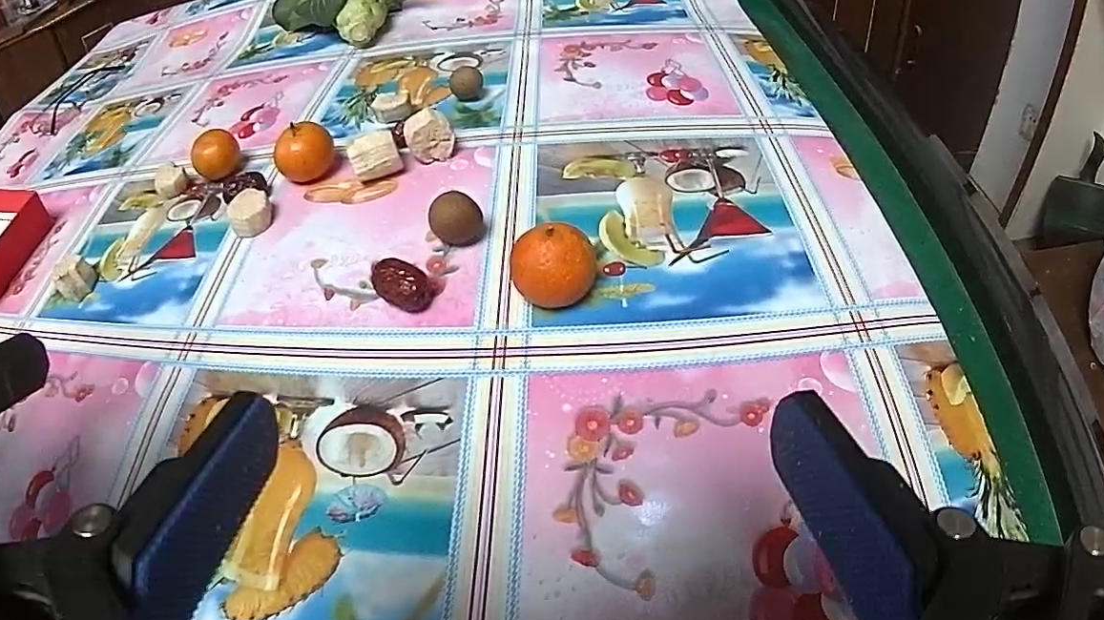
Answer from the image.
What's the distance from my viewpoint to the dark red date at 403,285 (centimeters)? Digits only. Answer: 23.3
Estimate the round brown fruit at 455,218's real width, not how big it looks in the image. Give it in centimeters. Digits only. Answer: 2.6
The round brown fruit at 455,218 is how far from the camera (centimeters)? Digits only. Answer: 25.6
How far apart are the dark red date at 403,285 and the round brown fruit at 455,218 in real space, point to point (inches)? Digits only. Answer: 1.6
